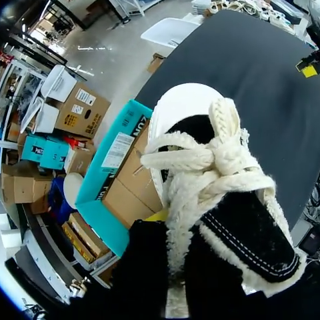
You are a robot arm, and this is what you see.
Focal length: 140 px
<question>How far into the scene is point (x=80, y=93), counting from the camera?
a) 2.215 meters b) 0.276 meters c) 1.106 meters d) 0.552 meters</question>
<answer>c</answer>
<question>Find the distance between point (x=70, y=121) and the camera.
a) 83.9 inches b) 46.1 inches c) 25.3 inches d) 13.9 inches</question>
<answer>b</answer>
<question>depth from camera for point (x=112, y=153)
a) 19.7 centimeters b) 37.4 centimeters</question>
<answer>b</answer>
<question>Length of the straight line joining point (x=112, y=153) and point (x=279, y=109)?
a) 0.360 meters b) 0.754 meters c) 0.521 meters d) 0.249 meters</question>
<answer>c</answer>
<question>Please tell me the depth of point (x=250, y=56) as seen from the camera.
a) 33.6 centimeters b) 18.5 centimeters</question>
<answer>a</answer>
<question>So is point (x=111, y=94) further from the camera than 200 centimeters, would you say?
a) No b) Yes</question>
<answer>a</answer>
